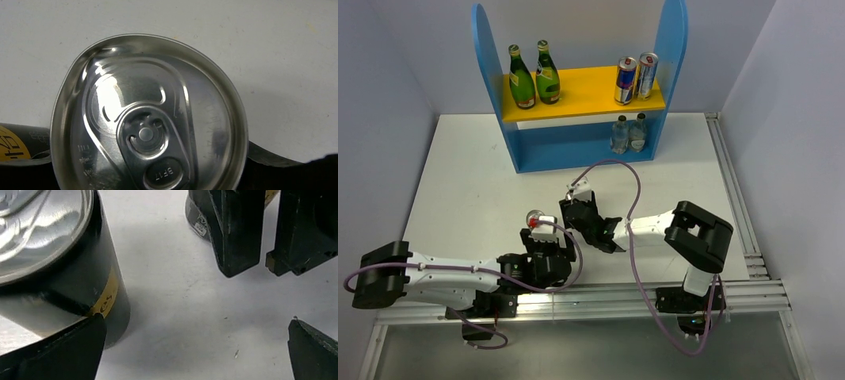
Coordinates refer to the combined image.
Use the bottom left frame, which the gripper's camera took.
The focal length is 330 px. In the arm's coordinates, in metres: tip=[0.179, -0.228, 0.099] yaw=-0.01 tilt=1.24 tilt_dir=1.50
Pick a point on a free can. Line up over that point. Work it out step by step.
Free can: pixel (23, 226)
Where the gripper would land: (175, 354)
Error right in the picture ~ -0.061 m
Error up in the picture ~ 0.015 m
Picture right, in the arm's axes = (cos(yaw), sin(yaw)) = (cos(-0.01), sin(-0.01)) = (1.000, -0.010)
Picture up, in the arm's axes = (-sin(yaw), cos(yaw)) = (0.010, 1.000)
Move = error right * picture right + error up * picture up = -0.061 * (1.000, -0.010) + 0.015 * (0.010, 1.000) = (-0.061, 0.016) m
Target = tip + move = (0.179, -0.228) + (-0.061, 0.016) = (0.118, -0.212) m
Distance to move = sqrt((-0.061)**2 + 0.016**2) = 0.063 m
Already lined up (within 0.02 m)? 0.063 >= 0.02, so no
